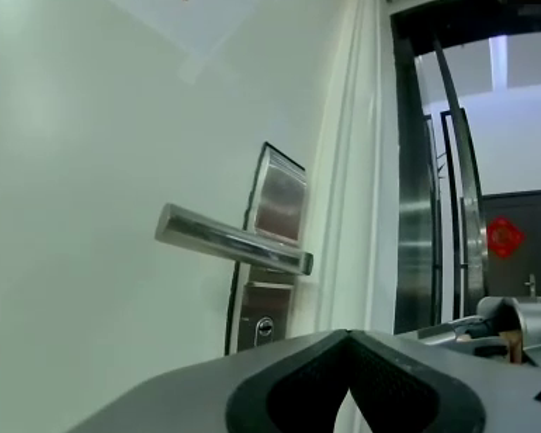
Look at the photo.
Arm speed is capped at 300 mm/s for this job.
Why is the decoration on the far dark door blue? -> It's red, not blue.
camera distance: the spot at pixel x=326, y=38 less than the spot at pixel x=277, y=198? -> no
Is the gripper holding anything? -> No, nothing is visible in the gripper.
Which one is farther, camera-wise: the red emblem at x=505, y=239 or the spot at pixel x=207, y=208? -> The more distant is the red emblem at x=505, y=239.
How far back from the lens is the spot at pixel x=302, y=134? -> 0.291 m, roughly.
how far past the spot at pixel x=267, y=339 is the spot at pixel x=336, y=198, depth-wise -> Looks like 0.068 m.
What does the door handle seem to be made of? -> It seems to be made of shiny metal.
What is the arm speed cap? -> The arm speed cap is 300 mm/s.
